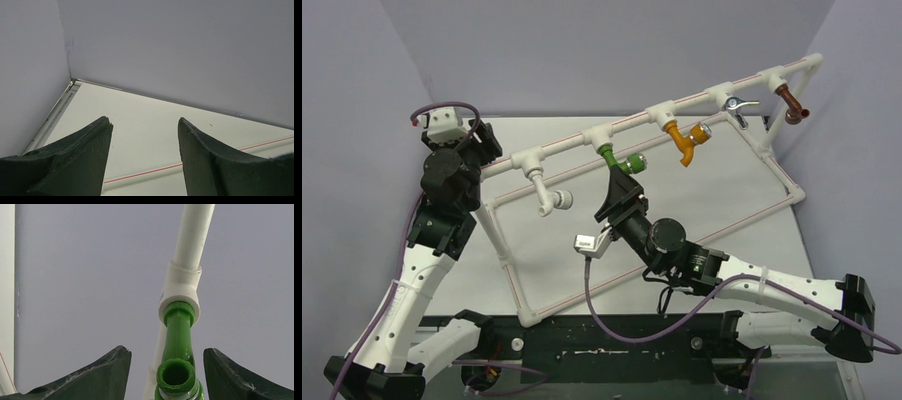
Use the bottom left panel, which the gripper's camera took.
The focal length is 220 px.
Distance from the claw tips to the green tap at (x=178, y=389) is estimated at 4 cm.
